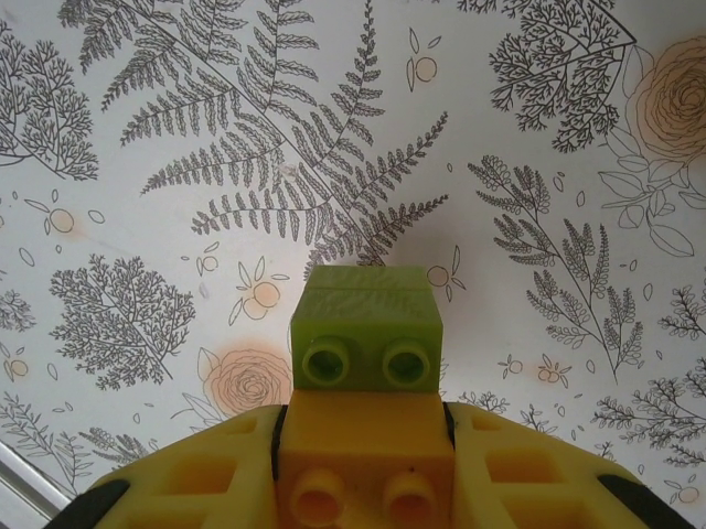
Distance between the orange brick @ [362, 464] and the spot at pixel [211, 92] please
13 cm.
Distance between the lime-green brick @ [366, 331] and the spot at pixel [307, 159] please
8 cm.
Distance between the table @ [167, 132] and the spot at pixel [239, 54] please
4 cm.
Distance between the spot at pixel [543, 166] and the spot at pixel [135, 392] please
19 cm.
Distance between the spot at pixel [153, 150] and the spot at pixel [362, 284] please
10 cm.
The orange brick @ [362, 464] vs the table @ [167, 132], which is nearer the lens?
The orange brick.
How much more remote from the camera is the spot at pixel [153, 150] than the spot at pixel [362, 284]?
4 cm.
